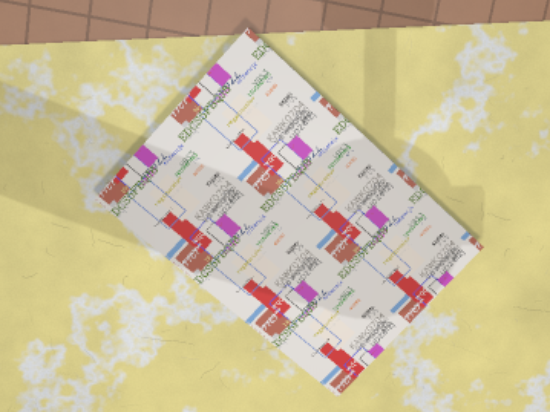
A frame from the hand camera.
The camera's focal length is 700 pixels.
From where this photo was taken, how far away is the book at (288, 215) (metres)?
0.389 m

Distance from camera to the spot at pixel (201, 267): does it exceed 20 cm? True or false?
true

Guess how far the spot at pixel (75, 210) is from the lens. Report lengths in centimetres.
39.8 cm

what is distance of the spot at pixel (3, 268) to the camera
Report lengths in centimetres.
40.5 cm

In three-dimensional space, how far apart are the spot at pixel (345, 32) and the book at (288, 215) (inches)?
4.1 in

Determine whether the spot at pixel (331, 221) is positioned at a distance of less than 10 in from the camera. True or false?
false

